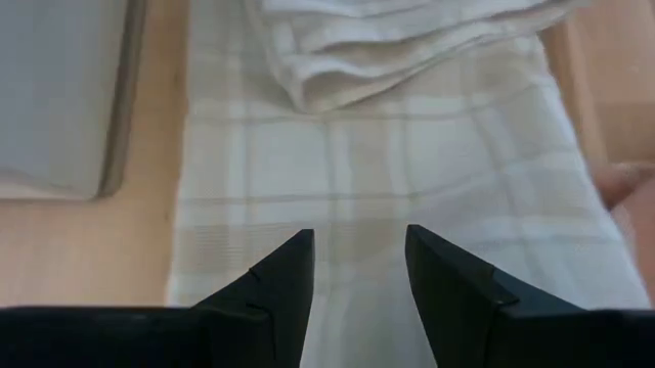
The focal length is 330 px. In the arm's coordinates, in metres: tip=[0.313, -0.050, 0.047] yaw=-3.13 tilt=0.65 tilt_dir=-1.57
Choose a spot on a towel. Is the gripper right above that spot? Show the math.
Towel: at (329, 30)
Where the gripper would land: (352, 257)
Error right in the image ≈ -0.010 m
Error up in the image ≈ 0.101 m
Image right, in the arm's axes = (cos(yaw), sin(yaw)) = (cos(-3.13), sin(-3.13)) = (-1.000, -0.012)
Image up, in the arm's axes = (-sin(yaw), cos(yaw)) = (0.012, -1.000)
Move = error right · image right + error up · image up = -0.010 · (-1.000, -0.012) + 0.101 · (0.012, -1.000) = (0.011, -0.101) m
Goal = tip + move = (0.313, -0.050) + (0.011, -0.101) = (0.324, -0.151) m
Distance to move = √(0.011² + (-0.101)²) = 0.102 m
Lined up (within 0.02 m)? 0.102 ≥ 0.02, so no
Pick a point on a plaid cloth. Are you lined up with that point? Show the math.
Plaid cloth: at (446, 156)
Where the gripper would land: (352, 257)
Error right in the image ≈ 0.048 m
Error up in the image ≈ 0.048 m
Image right, in the arm's axes = (cos(yaw), sin(yaw)) = (cos(-3.13), sin(-3.13)) = (-1.000, -0.012)
Image up, in the arm's axes = (-sin(yaw), cos(yaw)) = (0.012, -1.000)
Move = error right · image right + error up · image up = 0.048 · (-1.000, -0.012) + 0.048 · (0.012, -1.000) = (-0.047, -0.049) m
Goal = tip + move = (0.313, -0.050) + (-0.047, -0.049) = (0.266, -0.099) m
Distance to move = √((-0.047)² + (-0.049)²) = 0.068 m
Lined up (within 0.02 m)? 0.068 ≥ 0.02, so no
